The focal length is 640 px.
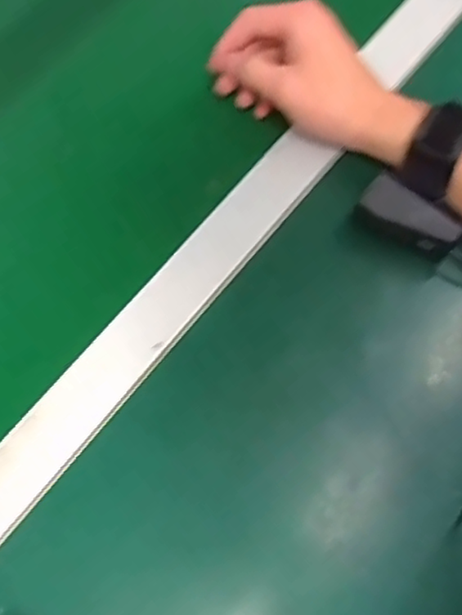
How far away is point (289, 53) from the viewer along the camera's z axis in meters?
0.444

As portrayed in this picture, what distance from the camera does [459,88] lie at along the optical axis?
59.0 centimetres

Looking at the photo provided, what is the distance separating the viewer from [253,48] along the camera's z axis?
1.506ft

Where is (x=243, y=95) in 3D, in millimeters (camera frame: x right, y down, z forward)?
(11, -149, 482)

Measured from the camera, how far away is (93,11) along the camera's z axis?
0.624 meters

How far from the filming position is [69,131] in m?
0.670

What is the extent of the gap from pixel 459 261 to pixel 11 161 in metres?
0.448

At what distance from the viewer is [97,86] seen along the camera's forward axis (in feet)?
2.121

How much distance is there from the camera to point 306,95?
44.2 centimetres

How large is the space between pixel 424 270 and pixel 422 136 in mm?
87

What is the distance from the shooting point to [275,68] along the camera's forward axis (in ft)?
1.461

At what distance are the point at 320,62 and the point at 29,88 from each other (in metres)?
0.335

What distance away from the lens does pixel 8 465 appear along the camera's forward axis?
1.285 feet

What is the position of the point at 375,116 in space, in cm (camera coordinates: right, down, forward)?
(9.5, -12.1, 42.5)

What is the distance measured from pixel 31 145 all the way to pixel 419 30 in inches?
16.25

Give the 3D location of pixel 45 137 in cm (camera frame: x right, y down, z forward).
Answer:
(-17.8, -16.2, 67.0)
